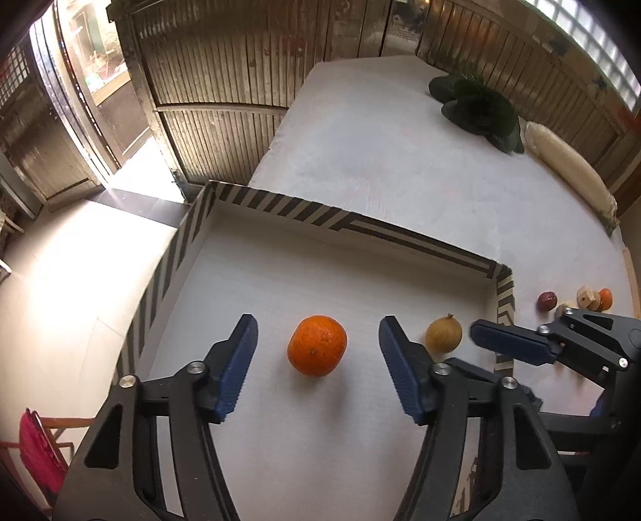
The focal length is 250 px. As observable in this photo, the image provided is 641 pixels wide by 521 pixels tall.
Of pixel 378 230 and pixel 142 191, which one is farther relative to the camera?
pixel 142 191

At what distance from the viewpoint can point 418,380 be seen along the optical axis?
7.0cm

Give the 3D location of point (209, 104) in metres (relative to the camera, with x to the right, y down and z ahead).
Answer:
(-0.346, -0.503, 0.619)

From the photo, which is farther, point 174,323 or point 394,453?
point 174,323

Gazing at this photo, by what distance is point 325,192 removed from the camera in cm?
19.7

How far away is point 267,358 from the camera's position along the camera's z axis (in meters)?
0.137

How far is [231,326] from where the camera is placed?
143 mm

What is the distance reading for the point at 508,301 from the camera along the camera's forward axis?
0.132m

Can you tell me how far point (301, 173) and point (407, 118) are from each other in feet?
0.581

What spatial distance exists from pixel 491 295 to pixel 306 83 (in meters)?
0.369

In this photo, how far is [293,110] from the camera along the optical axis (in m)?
0.279

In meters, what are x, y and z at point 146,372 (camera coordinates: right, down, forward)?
(-0.109, 0.071, 0.118)

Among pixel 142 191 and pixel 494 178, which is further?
pixel 142 191

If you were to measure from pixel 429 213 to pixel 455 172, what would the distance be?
0.080 metres

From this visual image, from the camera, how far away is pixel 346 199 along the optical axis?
195 millimetres

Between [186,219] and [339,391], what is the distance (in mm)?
140

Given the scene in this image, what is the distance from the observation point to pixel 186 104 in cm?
62.5

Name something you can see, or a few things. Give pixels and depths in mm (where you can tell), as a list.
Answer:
- pale roll (569, 164)
- orange mandarin (317, 351): 112 mm
- small yellow-brown fruit (443, 334): 128 mm
